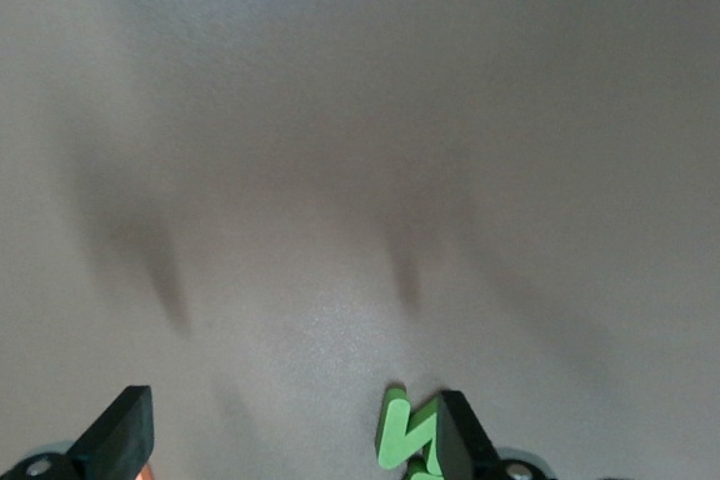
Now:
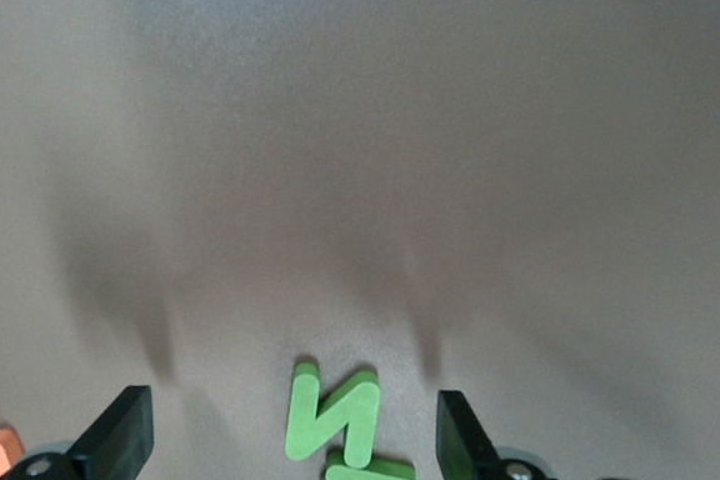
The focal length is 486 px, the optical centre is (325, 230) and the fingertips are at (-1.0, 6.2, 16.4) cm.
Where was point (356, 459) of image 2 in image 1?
[436, 468]
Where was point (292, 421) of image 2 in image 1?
[385, 438]
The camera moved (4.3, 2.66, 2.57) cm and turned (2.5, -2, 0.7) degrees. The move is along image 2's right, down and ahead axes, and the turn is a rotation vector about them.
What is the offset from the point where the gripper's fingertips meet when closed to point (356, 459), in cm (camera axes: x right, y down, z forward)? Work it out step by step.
Match in image 1: (436, 468)
Lens distortion: small
Without the rotation = (436, 468) rotated by (-2.5, 2, -0.7) degrees = (460, 496)
Disparity in x = 460 - 356 = 104 px
Pixels from centre = 460 - 325 = 135 px
Depth = (focal length · move right - pixels from centre · move ahead) / disparity = (486 · 4.3 - 135 · 2.57) / 104 = (2089.8 - 346.95) / 104 = 1742.85 / 104 = 16.8 cm
Right of the camera = (x - centre x) · depth / focal length = (356 - 325) · 16.8 / 486 = 1.1 cm
Down from the camera = (y - centre y) · depth / focal length = (459 - 230) · 16.8 / 486 = 7.9 cm
From the fingertips = (right, down, depth) - fingertips = (1.1, 7.9, 16.8) - (-1.0, 6.2, 16.4) = (2.1, 1.7, 0.4) cm
Between the fingers? maybe
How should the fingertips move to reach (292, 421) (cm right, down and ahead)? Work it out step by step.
Match in image 1: (385, 438)
Lens distortion: small
Without the rotation = (385, 438) rotated by (-2.5, 2, -0.7) degrees = (406, 464)
Disparity in x = 406 - 292 = 114 px
Pixels from centre = 406 - 325 = 81 px
Depth = (focal length · move right - pixels from centre · move ahead) / disparity = (486 · 4.3 - 81 · 2.57) / 114 = (2089.8 - 208.17) / 114 = 1881.63 / 114 = 16.5 cm
Right of the camera = (x - centre x) · depth / focal length = (292 - 325) · 16.5 / 486 = -1.1 cm
Down from the camera = (y - centre y) · depth / focal length = (421 - 230) · 16.5 / 486 = 6.5 cm
From the fingertips = (right, down, depth) - fingertips = (-1.1, 6.5, 16.5) - (-1.0, 6.2, 16.4) = (-0.1, 0.3, 0.1) cm
Between the fingers? yes
